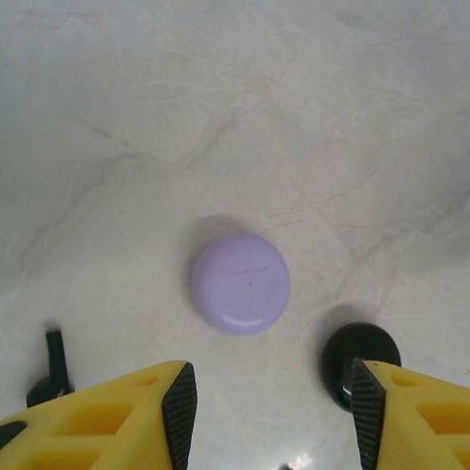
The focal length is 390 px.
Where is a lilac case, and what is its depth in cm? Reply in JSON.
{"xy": [241, 284], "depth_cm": 18.0}
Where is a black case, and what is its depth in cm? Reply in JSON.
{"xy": [360, 345], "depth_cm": 20.7}
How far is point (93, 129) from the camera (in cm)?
17.7
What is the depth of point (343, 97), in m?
0.25
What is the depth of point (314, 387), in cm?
21.1
